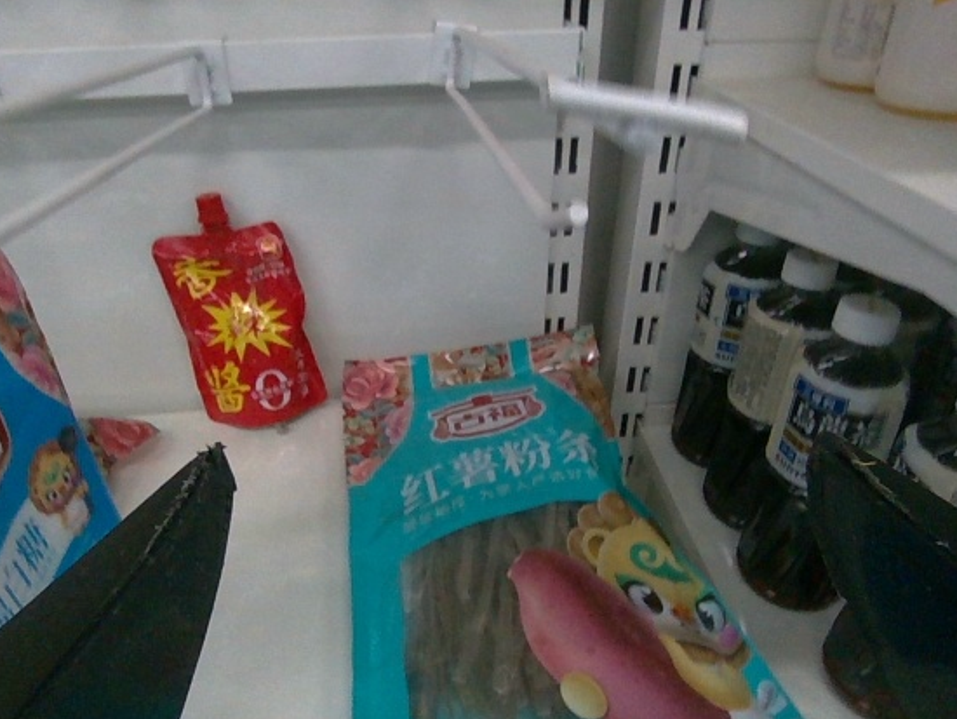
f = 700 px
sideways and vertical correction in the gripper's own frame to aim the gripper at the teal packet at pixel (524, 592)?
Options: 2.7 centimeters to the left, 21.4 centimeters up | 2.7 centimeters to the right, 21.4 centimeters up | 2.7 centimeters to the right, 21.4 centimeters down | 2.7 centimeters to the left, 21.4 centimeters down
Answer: 2.7 centimeters to the right, 21.4 centimeters down
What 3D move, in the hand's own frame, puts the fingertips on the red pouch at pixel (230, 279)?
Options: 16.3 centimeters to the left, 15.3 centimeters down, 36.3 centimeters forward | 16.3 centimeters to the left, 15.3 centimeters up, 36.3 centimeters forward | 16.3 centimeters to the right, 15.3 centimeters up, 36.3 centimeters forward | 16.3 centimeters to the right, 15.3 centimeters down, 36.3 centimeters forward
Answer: 16.3 centimeters to the left, 15.3 centimeters down, 36.3 centimeters forward
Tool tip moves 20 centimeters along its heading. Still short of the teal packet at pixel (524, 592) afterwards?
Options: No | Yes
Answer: No
